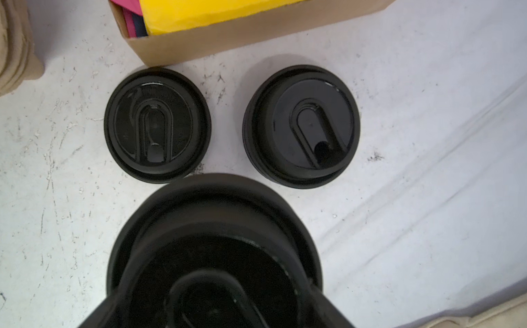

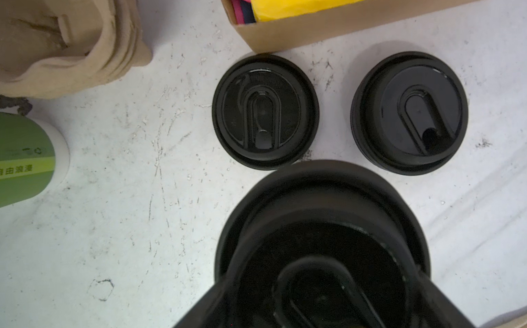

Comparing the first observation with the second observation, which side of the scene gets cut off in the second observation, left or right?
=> right
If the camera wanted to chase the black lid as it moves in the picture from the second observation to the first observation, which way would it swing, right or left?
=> left
